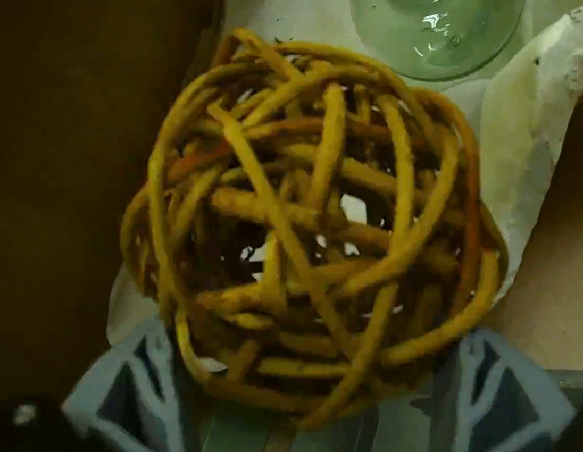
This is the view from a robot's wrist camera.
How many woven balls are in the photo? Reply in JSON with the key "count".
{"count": 1}
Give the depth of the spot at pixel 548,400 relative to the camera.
8.5 centimetres
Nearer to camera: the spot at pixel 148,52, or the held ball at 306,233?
the held ball at 306,233
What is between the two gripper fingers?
A yellowish-brown woven ball
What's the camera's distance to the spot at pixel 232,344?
9.9 centimetres
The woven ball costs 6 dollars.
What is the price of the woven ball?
6 dollars
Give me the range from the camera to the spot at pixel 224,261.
10.4 centimetres
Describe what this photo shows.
A round ball woven from yellowish-brown strands, with gaps between them, fills the middle of the view. The grey fingers of a gripper are at the bottom on either side of it. Behind it are something pale and a greenish, see-through round object, and the left side is dark.
